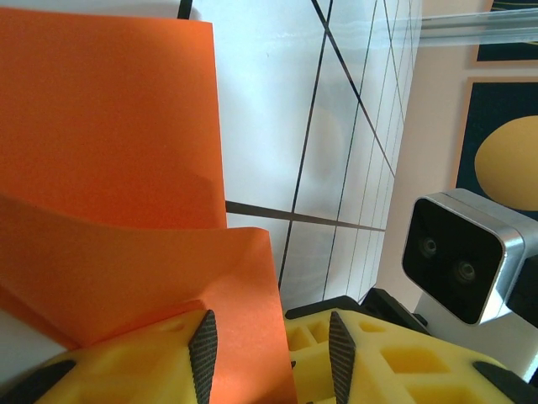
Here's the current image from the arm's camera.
Operator: How far to the left or right of where the gripper is pointing is the paper at [110, 168]?
Robot: Something like 3.5 cm left.
